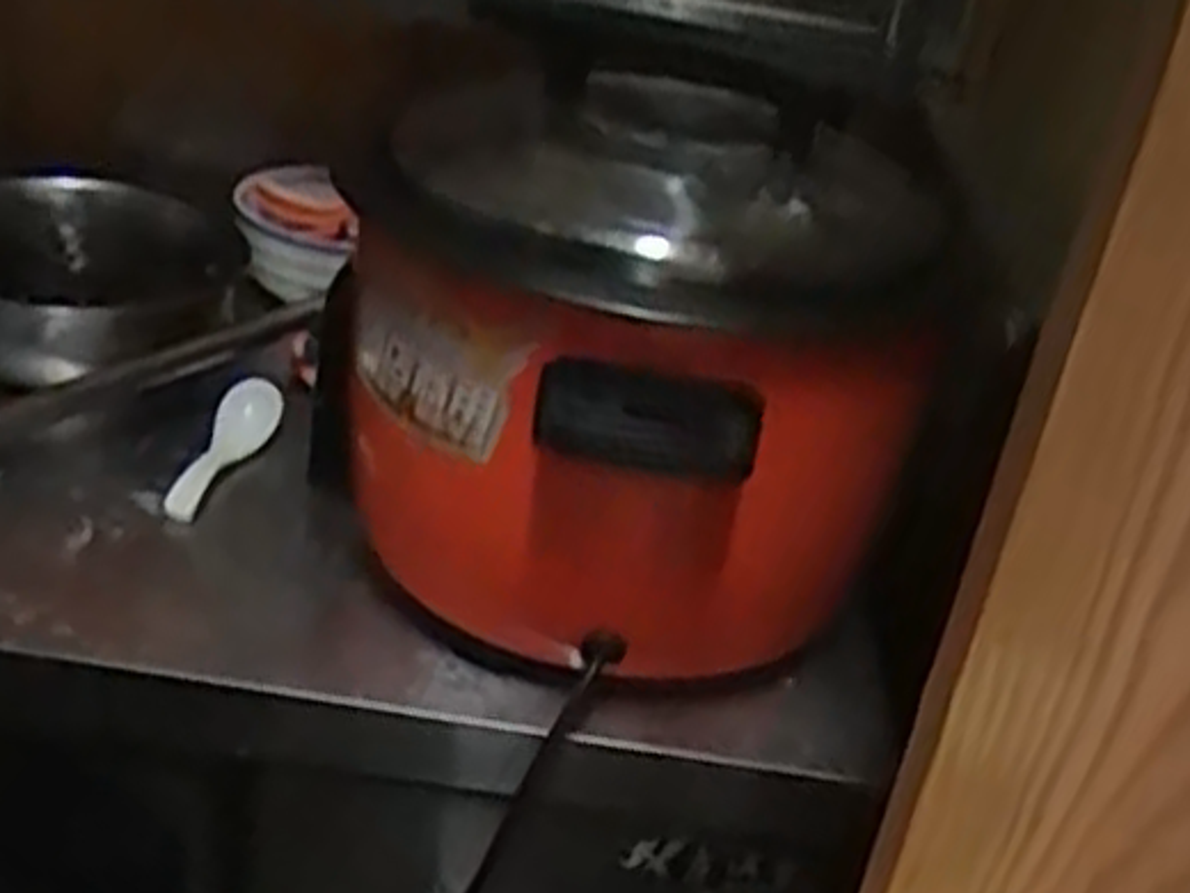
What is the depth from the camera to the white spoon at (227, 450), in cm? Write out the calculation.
Edge pixels: (269, 378), (182, 524)
Actual size across the view ≈ 10.6 cm
Size in the image = √((269 - 182)² + (524 - 378)²) = 170 px
Focal length ≈ 1500 px
Distance = focal length × actual size / size in the image = 1500 × 10.6 / 170 = 93.5 cm
